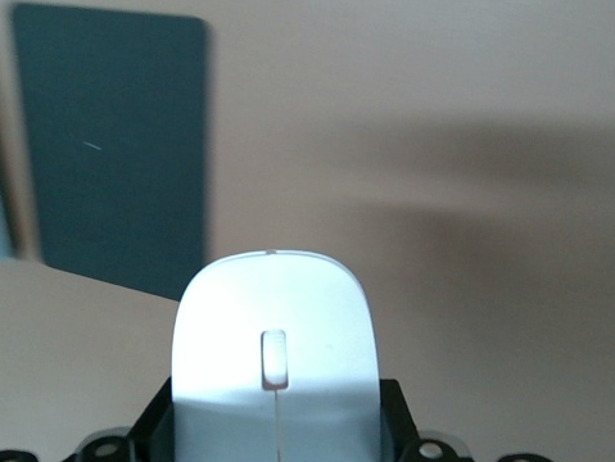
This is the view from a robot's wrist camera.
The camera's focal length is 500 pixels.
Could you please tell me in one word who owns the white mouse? Unknown
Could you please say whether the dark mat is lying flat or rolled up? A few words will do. It's lying flat.
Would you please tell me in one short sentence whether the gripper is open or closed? The gripper is open, with its jaws spread apart.
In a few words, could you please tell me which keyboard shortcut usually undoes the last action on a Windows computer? Ctrl + Z
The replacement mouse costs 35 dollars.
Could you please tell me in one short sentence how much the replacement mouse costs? The replacement mouse costs 35 dollars.
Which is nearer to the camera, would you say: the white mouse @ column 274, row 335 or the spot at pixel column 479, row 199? the white mouse @ column 274, row 335
